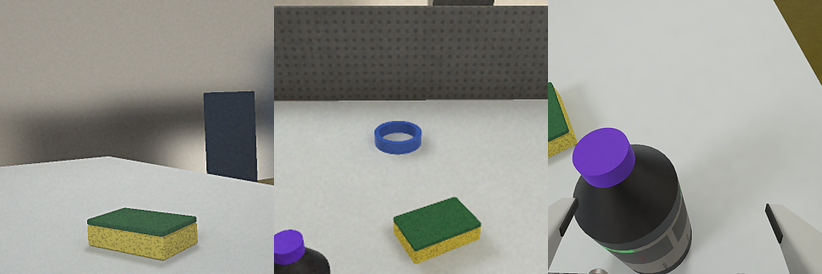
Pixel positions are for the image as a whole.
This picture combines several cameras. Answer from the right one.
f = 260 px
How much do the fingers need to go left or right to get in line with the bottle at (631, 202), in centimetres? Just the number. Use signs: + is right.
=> -2.3
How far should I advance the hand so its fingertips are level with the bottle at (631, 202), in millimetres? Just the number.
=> 25
